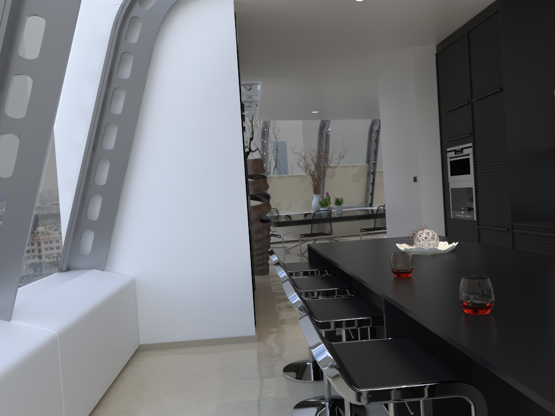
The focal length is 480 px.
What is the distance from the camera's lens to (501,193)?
4.52 m

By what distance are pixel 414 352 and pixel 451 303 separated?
0.23m

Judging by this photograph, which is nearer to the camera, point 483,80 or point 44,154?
point 44,154

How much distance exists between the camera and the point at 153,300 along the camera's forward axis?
406 centimetres

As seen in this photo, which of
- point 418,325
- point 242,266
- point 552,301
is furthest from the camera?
point 242,266

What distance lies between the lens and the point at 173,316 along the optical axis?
4.08 m

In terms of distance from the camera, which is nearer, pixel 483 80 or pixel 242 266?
pixel 242 266

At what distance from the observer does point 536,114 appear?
4.38 metres

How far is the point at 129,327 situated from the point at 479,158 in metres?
3.70

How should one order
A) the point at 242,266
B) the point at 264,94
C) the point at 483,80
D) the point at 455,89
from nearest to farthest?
1. the point at 242,266
2. the point at 483,80
3. the point at 455,89
4. the point at 264,94

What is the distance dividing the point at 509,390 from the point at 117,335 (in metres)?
2.68

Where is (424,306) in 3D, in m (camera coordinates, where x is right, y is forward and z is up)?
(0.47, 1.55, -0.32)

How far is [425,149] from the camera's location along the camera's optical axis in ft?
18.9

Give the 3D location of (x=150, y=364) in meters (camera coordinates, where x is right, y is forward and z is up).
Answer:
(-0.97, 3.70, -1.21)

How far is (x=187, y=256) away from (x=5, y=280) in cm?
180

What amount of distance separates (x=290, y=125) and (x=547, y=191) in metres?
8.20

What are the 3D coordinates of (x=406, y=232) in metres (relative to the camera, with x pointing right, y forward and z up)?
(1.71, 6.38, -0.32)

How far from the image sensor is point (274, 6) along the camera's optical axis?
4.23m

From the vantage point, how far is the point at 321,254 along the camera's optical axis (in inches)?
121

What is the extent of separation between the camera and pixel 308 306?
6.87 feet

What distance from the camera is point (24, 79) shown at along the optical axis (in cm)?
261

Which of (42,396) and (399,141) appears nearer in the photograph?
(42,396)

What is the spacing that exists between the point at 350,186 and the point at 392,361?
11.9 meters
